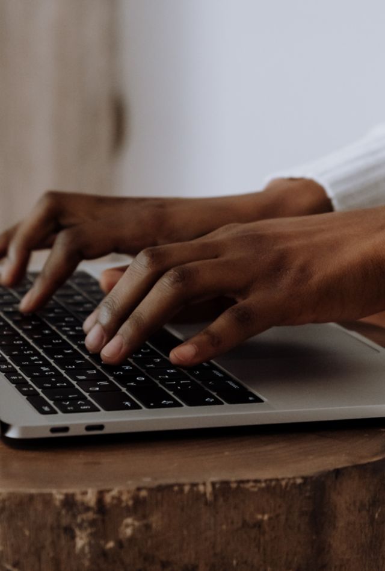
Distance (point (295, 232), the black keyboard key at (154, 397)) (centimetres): 13
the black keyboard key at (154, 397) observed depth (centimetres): 57
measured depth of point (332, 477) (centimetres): 54
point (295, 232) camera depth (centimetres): 65
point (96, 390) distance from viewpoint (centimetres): 58
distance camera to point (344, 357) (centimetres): 65
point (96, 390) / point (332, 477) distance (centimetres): 11
